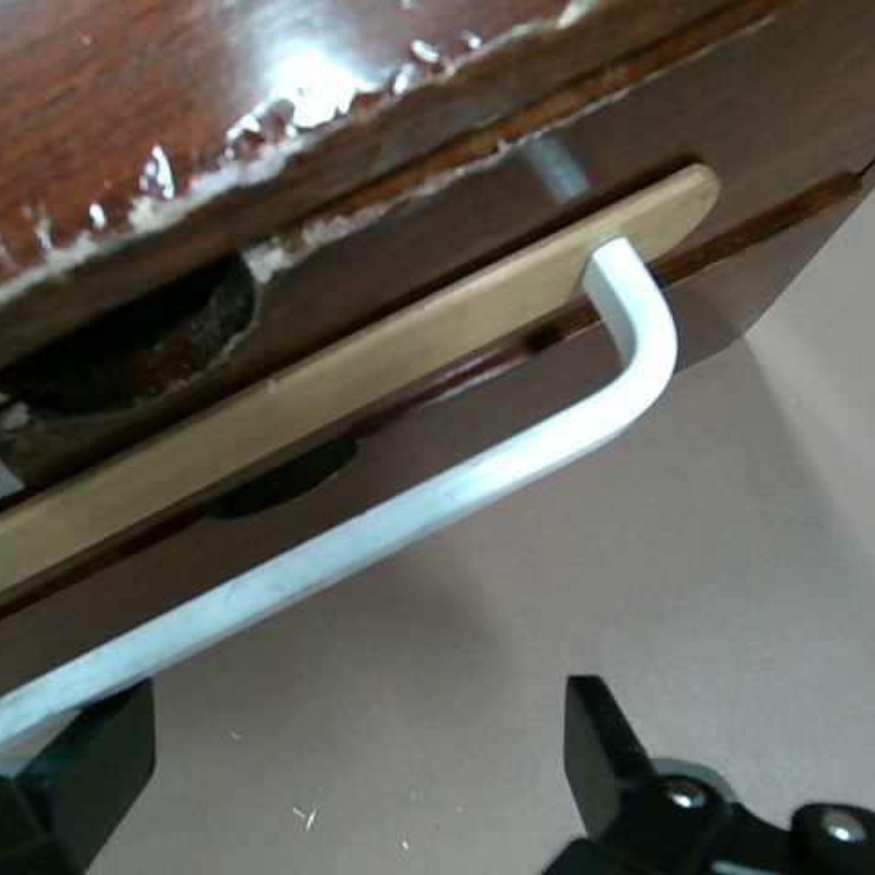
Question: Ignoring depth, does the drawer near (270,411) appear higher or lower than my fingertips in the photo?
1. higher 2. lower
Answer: 1

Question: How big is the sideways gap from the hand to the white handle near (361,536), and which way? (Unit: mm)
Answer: Right by 4mm.

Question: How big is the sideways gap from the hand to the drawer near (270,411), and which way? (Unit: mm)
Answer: Left by 13mm.

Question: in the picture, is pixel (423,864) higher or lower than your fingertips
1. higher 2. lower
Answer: 2

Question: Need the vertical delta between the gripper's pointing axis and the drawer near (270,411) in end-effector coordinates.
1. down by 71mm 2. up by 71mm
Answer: 2

